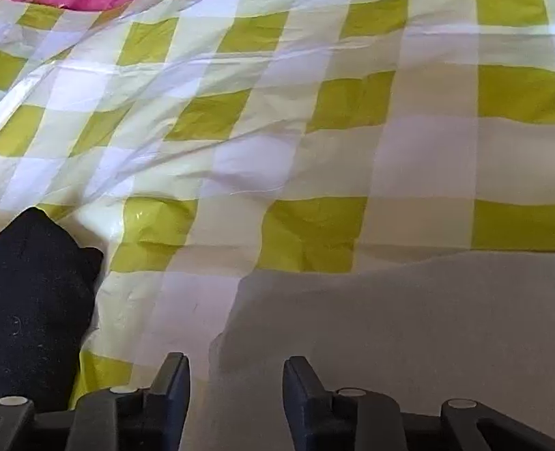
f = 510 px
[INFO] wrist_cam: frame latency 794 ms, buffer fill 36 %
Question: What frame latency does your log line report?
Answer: 794 ms

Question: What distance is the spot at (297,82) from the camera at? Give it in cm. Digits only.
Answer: 36.5

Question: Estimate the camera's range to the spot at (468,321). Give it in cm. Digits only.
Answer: 17.9

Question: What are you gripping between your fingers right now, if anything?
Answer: Nothing

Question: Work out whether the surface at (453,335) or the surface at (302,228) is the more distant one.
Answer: surface at (302,228)

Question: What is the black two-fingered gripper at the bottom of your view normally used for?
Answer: Grasping and holding objects

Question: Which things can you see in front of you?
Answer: I can see a checkered cloth or sheet, a plain grey item that looks like fabric, a black item at the left, a bit of something pink at the top left, and my black gripper fingers.

